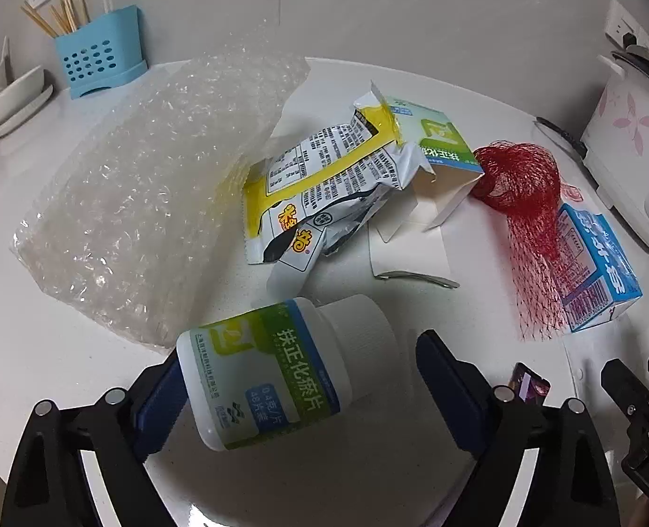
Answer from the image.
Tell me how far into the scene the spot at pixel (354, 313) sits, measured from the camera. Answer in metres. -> Somewhere near 0.094m.
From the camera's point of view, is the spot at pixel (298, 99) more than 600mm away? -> No.
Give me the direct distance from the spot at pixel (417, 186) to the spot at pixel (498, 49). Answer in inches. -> It comes to 15.0in.
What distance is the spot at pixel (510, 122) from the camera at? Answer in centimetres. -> Approximately 30.7cm.
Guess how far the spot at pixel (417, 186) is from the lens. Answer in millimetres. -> Approximately 135mm.
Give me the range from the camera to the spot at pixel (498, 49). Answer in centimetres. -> Roughly 28.0cm.
